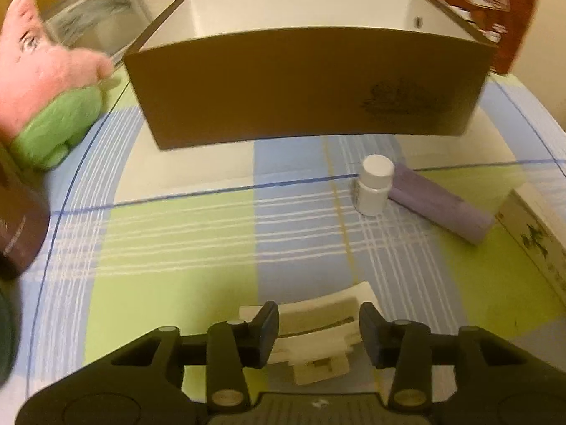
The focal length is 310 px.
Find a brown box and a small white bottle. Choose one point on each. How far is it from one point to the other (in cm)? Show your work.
Brown box: at (282, 57), depth ≈ 22.5 cm
Small white bottle: at (375, 179), depth ≈ 22.6 cm
Difference across the image ≈ 12.6 cm
Depth difference = 22.6 − 22.5 = 0.1 cm
Distance = √(difference across the image² + depth difference²) = √(12.6² + 0.1²) = 12.6 cm
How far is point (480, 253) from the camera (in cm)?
24.3
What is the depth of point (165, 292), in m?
0.218
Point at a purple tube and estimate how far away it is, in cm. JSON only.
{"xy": [416, 193], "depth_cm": 25.7}
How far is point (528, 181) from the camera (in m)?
0.293
